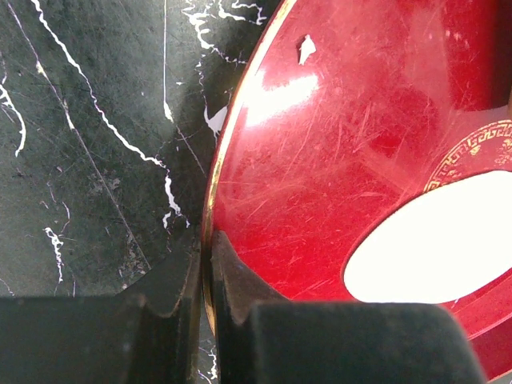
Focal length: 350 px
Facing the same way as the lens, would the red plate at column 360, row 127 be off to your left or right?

Right.

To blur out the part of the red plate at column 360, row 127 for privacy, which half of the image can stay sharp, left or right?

Left.

